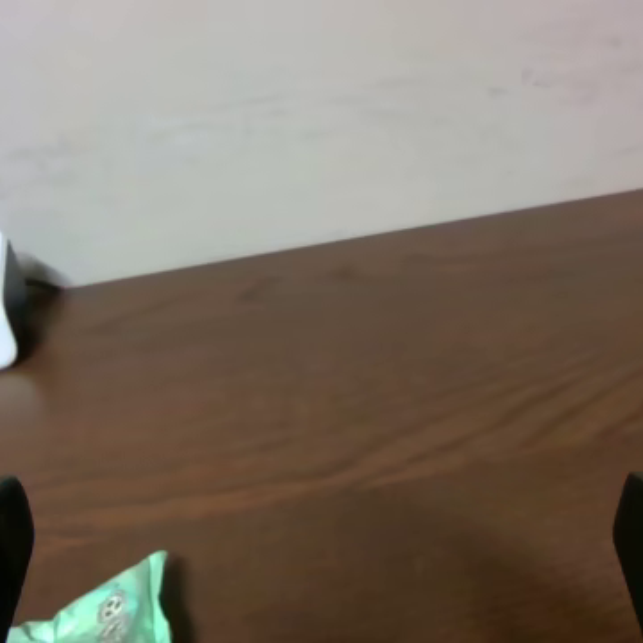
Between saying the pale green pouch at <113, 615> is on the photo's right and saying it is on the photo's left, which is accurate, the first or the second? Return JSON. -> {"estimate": "the second"}
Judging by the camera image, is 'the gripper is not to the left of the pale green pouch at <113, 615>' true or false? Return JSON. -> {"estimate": "true"}
